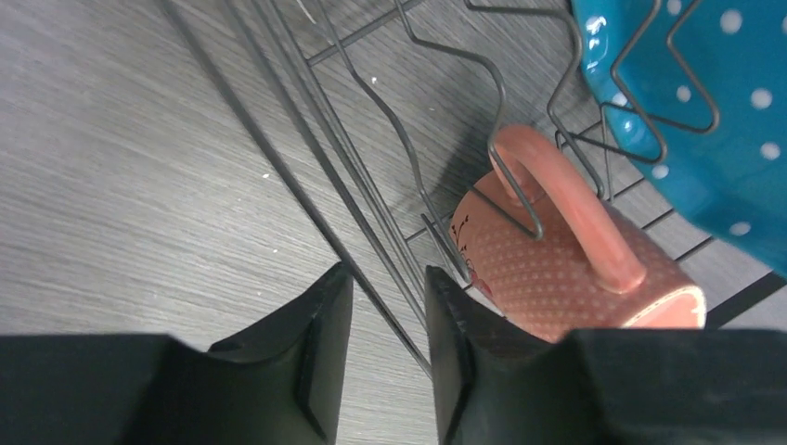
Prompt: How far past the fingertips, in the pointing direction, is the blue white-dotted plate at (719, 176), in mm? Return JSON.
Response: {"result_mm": 59}

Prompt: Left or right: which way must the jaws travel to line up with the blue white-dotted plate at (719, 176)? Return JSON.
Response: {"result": "right"}

